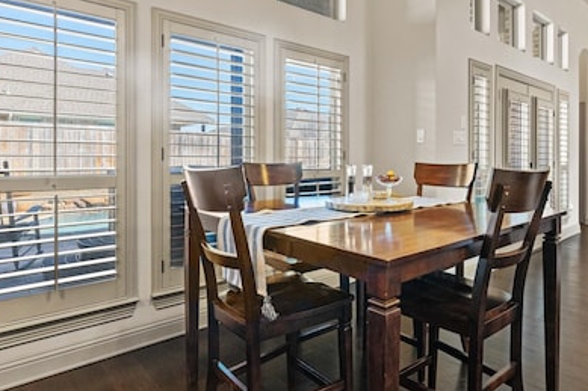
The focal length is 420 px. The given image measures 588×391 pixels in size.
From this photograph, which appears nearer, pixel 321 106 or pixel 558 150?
pixel 321 106

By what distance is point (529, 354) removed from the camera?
95.0 inches

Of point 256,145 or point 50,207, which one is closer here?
point 50,207

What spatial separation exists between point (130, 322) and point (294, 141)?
1680 mm

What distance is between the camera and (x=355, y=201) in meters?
2.10

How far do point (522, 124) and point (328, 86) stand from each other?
260 centimetres

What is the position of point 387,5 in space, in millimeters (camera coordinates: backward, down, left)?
(-3668, -1748, -863)

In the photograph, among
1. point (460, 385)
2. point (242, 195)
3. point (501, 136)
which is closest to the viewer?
point (242, 195)

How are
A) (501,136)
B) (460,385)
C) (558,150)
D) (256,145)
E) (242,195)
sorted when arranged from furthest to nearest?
1. (558,150)
2. (501,136)
3. (256,145)
4. (460,385)
5. (242,195)

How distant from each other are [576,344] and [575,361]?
24 centimetres

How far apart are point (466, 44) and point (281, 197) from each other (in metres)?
2.26

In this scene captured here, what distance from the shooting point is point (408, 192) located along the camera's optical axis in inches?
145

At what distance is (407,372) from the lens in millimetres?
1748

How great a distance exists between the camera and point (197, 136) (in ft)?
9.12

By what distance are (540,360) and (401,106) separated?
2.19m

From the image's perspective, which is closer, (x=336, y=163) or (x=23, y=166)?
(x=23, y=166)

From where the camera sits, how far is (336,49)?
3562 millimetres

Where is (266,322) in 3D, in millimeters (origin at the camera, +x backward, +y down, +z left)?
(-1530, 437, 89)

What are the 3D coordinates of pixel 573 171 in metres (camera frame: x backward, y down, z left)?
(-5.92, -0.37, -4.12)

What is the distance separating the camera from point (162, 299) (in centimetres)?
274

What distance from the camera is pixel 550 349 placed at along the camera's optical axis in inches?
75.6

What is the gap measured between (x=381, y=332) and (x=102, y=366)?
1.86 metres

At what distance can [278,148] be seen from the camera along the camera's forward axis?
3222 mm
